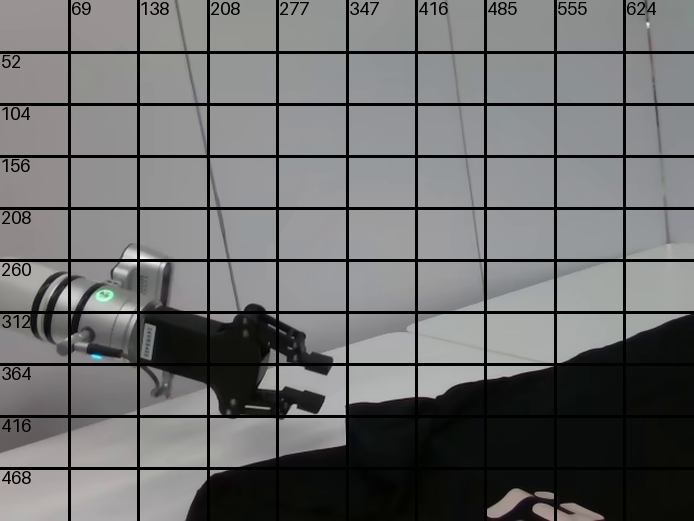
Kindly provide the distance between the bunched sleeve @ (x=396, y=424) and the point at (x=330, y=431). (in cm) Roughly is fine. 9
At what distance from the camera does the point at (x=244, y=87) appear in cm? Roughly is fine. 87
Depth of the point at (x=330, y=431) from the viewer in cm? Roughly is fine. 61
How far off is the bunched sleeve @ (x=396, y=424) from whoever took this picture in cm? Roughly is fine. 54
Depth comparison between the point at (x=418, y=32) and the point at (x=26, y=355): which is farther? point at (x=418, y=32)
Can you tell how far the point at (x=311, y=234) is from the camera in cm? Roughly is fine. 93
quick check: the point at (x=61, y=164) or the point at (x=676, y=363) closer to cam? point at (x=676, y=363)
